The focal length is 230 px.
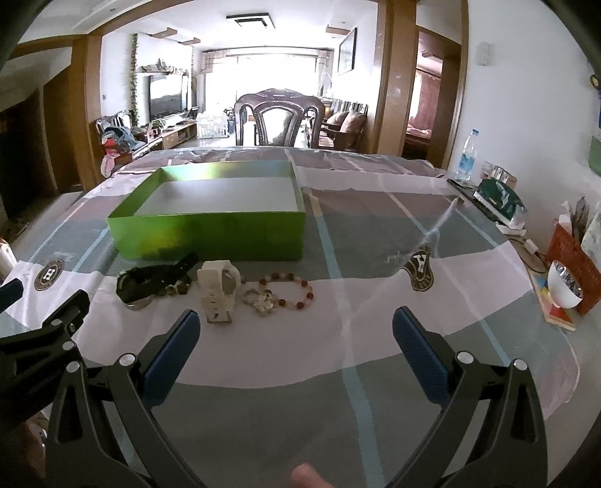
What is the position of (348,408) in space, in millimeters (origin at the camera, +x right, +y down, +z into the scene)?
(44, 141, 158)

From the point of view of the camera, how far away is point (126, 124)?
2.518 metres

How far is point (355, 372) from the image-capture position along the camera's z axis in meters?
0.188

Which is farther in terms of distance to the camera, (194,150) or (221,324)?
(194,150)

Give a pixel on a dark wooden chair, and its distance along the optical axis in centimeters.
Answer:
(280,120), 102.8 centimeters

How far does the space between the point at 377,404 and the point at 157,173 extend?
1.637 ft

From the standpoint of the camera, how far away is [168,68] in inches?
119.20

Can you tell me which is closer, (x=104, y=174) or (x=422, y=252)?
(x=422, y=252)

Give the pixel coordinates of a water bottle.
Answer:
(466, 157)

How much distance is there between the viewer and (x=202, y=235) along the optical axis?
0.270 metres

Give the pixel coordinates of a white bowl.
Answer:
[563, 286]

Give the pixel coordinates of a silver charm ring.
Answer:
(258, 298)

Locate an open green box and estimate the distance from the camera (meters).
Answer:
(210, 235), 0.271 meters

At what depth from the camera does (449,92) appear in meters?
2.167

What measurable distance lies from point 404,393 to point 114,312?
0.331 m

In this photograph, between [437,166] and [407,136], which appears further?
[407,136]

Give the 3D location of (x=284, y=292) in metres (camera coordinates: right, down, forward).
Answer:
(-0.015, 0.057, 0.266)

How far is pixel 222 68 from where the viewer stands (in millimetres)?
4325

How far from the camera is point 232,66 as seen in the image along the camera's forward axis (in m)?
4.350

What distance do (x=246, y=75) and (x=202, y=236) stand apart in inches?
240.13

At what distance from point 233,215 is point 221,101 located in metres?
6.083

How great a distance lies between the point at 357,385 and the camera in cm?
17.6

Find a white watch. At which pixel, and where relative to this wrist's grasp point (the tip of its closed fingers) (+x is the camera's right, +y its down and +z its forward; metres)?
(219, 286), offset (-0.068, 0.001, 0.060)
